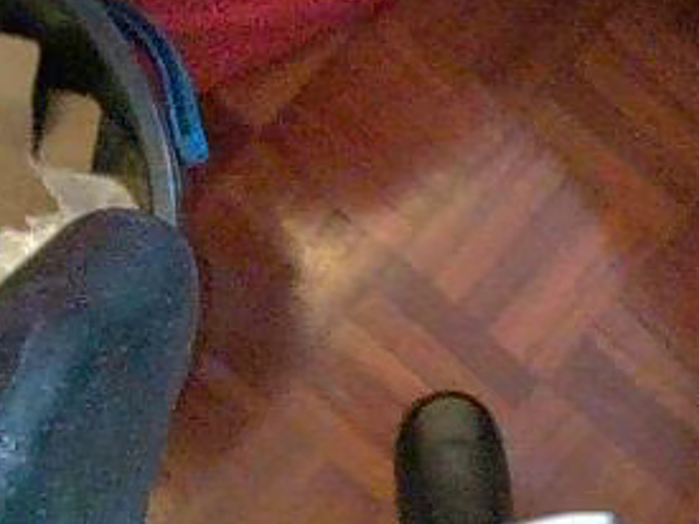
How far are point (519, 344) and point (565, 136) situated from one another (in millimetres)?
145

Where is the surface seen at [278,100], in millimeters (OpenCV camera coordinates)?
(-47, -109, 695)

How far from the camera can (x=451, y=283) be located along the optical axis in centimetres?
67.5

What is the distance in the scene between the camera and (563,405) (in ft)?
2.172

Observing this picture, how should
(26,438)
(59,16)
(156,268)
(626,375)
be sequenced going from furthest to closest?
(626,375) > (59,16) > (156,268) > (26,438)

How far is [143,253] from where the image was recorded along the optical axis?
92 mm

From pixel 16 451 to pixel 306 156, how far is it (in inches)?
24.76

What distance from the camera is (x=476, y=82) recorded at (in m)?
0.689

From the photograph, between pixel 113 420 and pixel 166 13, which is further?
pixel 166 13

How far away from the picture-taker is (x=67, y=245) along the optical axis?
0.091 meters

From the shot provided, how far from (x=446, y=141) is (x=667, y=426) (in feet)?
0.784

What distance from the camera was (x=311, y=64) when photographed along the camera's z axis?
27.41 inches

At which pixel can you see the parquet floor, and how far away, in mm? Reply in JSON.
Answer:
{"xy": [532, 230], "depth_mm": 677}

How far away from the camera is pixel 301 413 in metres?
0.677

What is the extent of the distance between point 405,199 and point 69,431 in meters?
0.616

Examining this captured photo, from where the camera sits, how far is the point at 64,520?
0.072m

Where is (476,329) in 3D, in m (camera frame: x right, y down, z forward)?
(0.084, 0.044, 0.671)

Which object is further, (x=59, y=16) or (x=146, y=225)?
(x=59, y=16)
